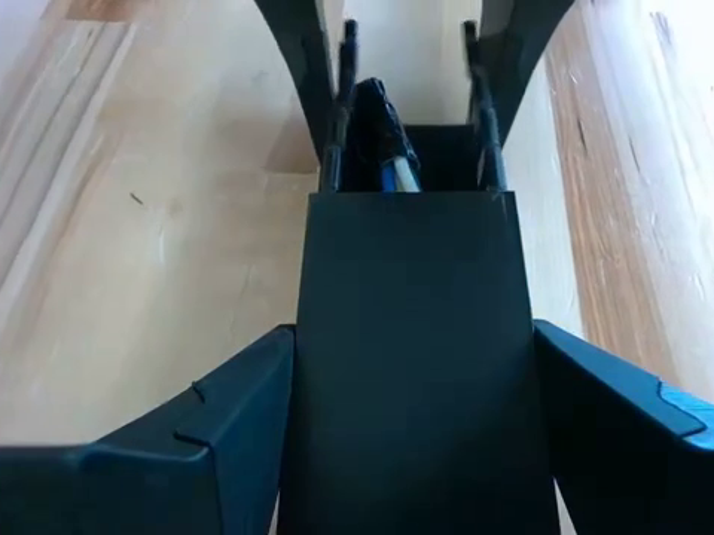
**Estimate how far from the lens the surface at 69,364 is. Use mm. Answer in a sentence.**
The surface at 69,364 lies at roughly 148 mm from the camera.

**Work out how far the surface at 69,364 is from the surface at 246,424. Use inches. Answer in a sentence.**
The direct distance between the surface at 69,364 and the surface at 246,424 works out to 4.2 in.

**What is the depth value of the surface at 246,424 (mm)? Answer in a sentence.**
The camera is separated from the surface at 246,424 by 69 mm.

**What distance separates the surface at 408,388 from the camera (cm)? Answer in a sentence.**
Looking through the camera, the surface at 408,388 is about 8.7 cm away.

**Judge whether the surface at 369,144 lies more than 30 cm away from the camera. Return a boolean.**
False

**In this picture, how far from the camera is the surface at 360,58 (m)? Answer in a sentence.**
The surface at 360,58 lies at roughly 0.208 m from the camera.

